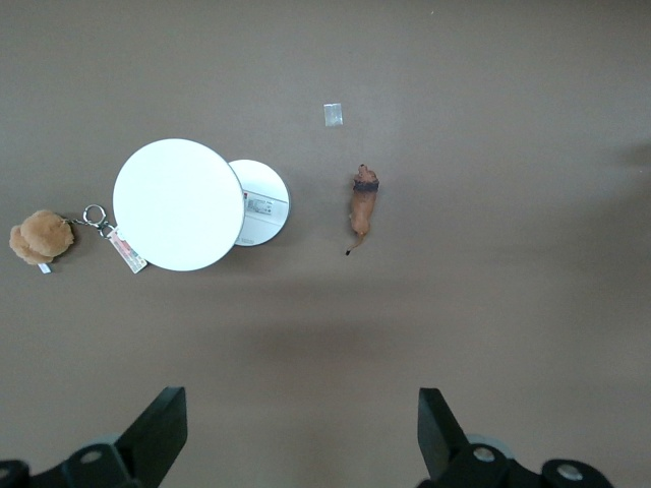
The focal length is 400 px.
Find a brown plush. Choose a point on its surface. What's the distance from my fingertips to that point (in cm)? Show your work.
Where the fingertips would meet: pixel (303, 397), depth ≈ 16.4 cm
Brown plush: pixel (44, 236), depth ≈ 53.2 cm
Ahead = object depth - fingertip depth = 53.2 - 16.4 = 36.8 cm
Right of the fingertips ≈ -37.7 cm
Down from the fingertips ≈ -7.9 cm
Total distance = √(ahead² + right² + down²) = √(36.8² + (-37.7)² + (-7.9)²) = 53.3 cm
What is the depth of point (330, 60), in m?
0.55
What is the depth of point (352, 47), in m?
0.54
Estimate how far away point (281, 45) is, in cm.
54.0
